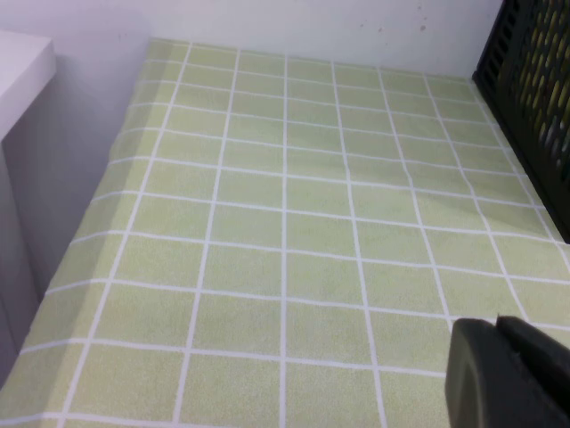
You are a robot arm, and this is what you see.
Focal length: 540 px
Which object, the surface at (480, 398) or the surface at (468, 172), has more distance to the camera?
1) the surface at (480, 398)
2) the surface at (468, 172)
2) the surface at (468, 172)
Which has more distance from the camera: the surface at (21, 49) or the surface at (256, 272)?
1) the surface at (256, 272)
2) the surface at (21, 49)
2) the surface at (21, 49)
Are the camera and the surface at (220, 165) separated by more than 0.3 m?
1) No
2) Yes
2) Yes
